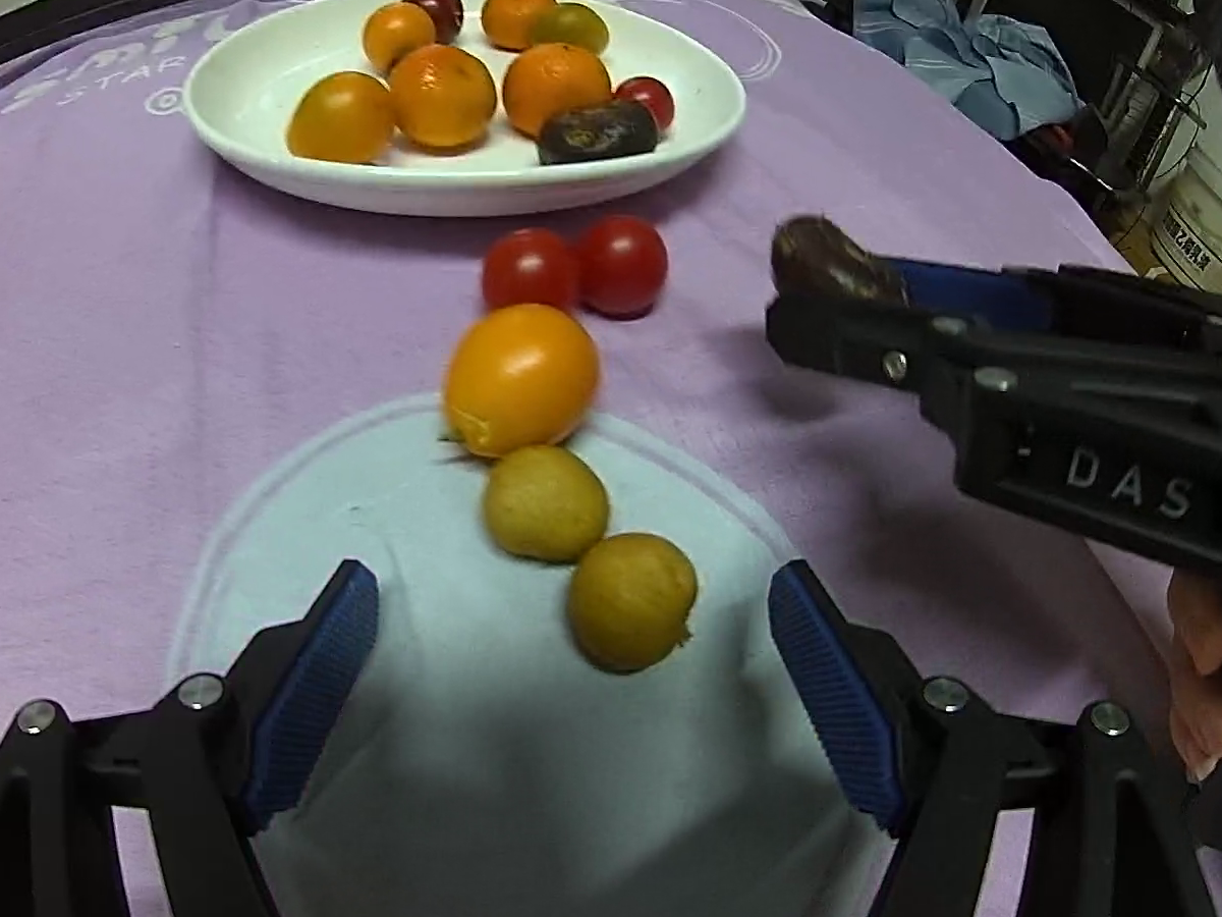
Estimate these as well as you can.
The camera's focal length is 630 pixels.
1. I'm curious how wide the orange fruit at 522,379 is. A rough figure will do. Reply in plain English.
The orange fruit at 522,379: about 37 mm.
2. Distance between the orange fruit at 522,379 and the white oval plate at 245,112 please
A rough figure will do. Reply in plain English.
208 mm
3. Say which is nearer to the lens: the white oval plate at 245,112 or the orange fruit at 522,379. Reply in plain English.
Closer: the orange fruit
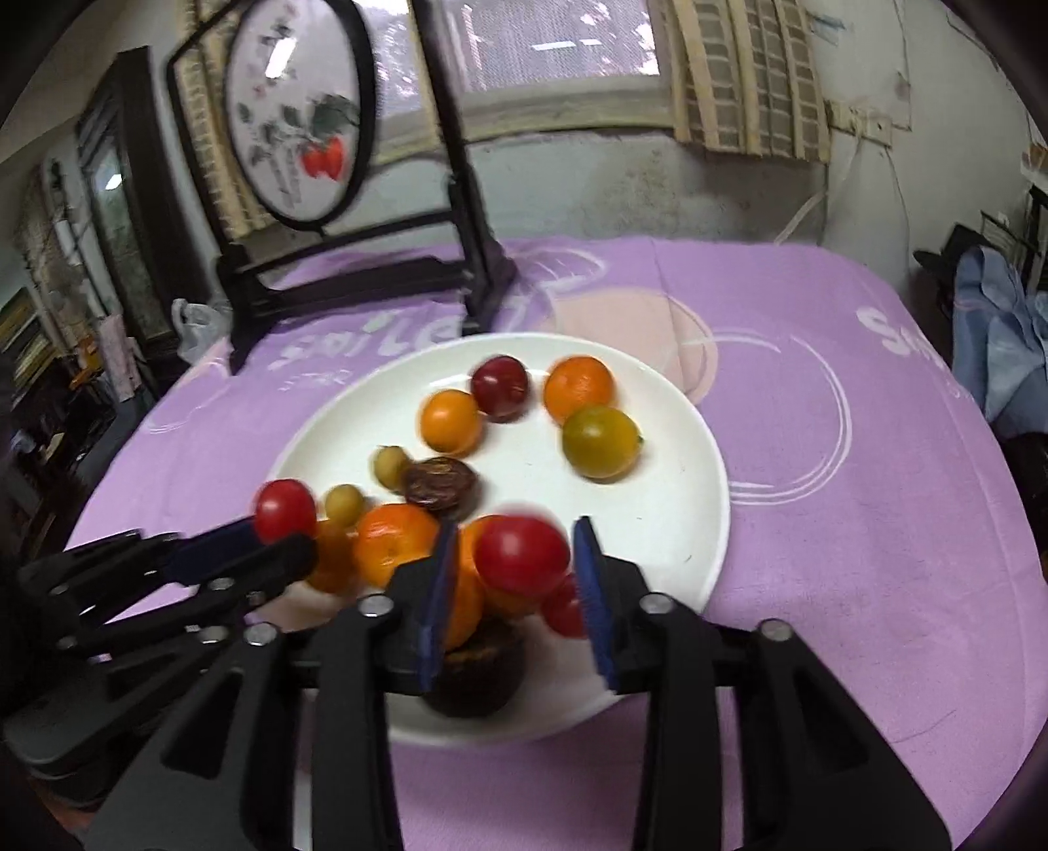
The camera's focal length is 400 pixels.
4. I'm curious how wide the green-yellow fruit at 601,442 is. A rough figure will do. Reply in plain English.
The green-yellow fruit at 601,442: about 43 mm.
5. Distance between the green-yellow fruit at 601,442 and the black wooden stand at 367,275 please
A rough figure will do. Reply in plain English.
325 mm
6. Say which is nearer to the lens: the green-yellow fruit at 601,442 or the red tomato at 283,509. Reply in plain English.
Closer: the red tomato
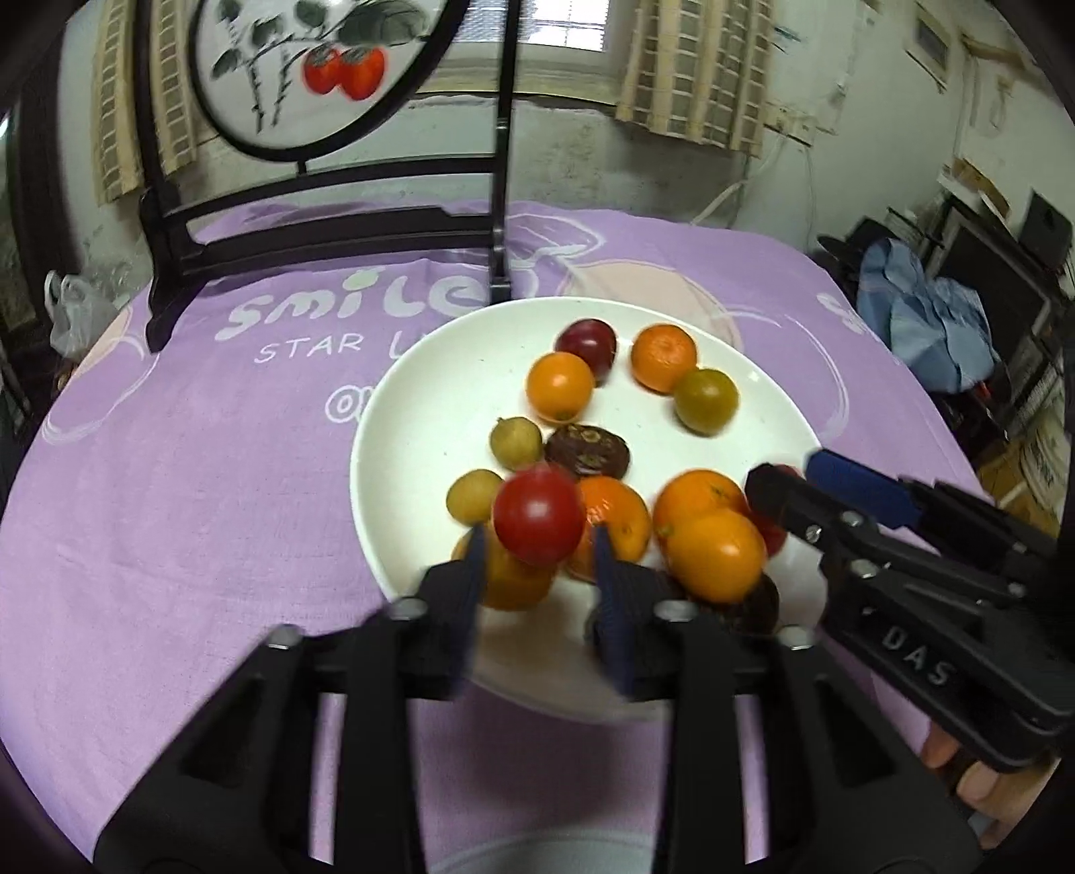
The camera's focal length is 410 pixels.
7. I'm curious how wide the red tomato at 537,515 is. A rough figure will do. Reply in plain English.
The red tomato at 537,515: about 26 mm.
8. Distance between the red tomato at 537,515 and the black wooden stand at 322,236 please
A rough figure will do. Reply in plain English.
334 mm
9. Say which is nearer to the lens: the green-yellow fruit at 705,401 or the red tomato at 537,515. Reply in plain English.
Closer: the red tomato
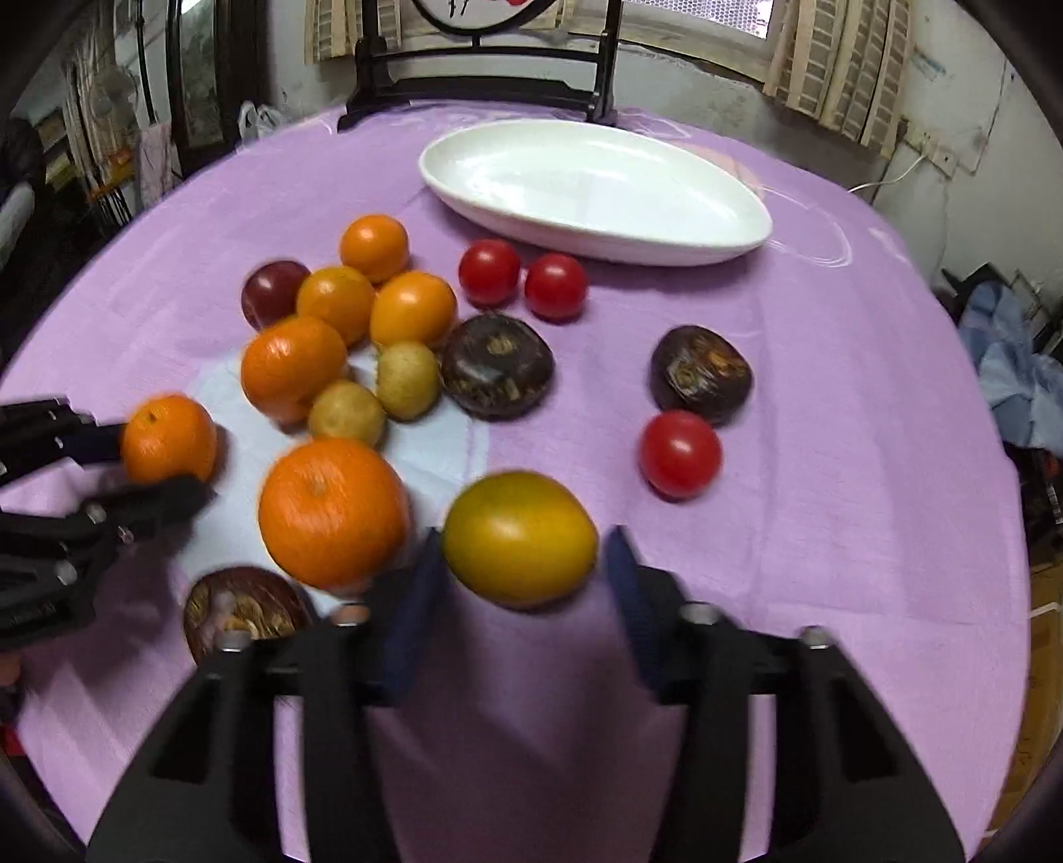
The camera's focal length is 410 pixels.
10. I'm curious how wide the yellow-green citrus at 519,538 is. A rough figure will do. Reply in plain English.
The yellow-green citrus at 519,538: about 41 mm.
